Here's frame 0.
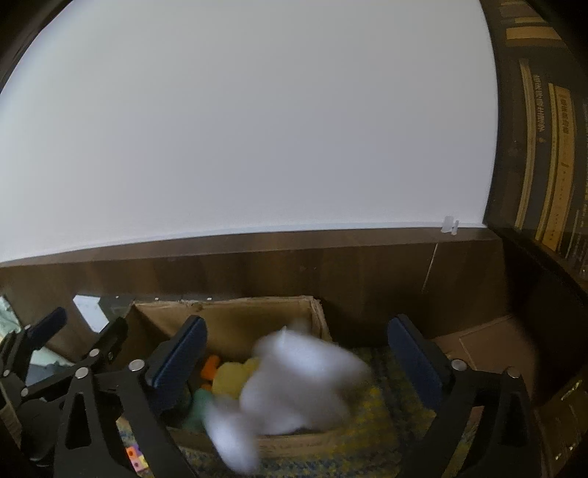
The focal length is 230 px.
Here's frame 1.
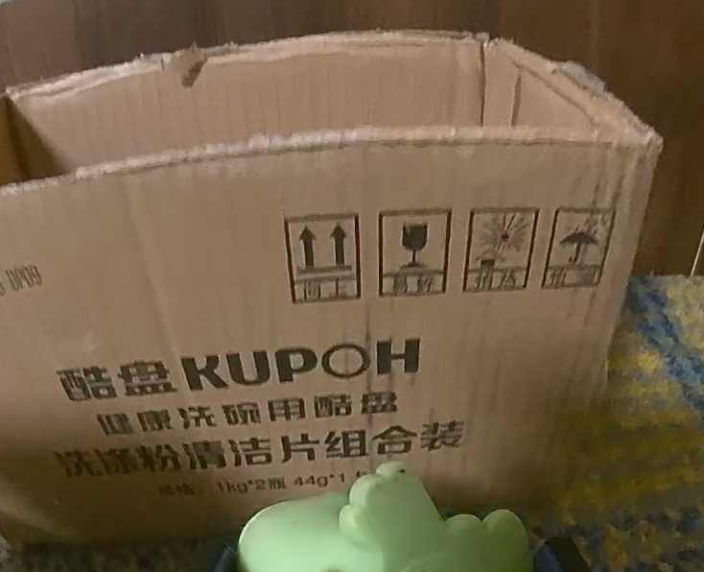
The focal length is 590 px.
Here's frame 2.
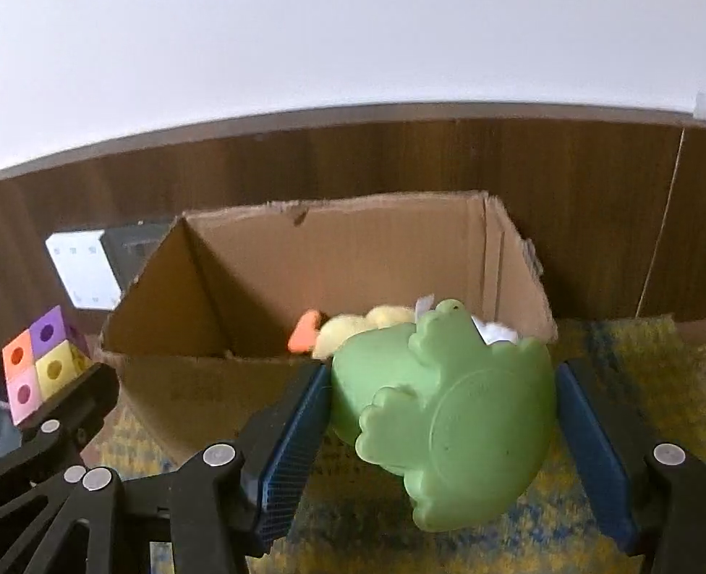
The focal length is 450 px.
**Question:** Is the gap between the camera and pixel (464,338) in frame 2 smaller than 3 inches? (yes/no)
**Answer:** No.

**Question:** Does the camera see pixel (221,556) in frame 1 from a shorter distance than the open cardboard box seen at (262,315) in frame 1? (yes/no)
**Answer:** Yes.

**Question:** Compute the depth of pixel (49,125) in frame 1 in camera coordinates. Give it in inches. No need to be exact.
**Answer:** 10

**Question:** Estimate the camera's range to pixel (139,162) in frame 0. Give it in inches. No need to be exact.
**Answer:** 9

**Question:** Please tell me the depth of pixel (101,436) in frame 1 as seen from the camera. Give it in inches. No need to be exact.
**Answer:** 7

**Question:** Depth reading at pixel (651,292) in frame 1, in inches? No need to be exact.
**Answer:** 13

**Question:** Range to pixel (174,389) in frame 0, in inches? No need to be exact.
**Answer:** 3

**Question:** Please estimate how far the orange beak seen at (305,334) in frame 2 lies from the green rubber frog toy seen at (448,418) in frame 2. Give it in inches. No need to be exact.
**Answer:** 10

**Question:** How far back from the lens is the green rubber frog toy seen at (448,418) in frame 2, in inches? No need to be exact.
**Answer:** 4

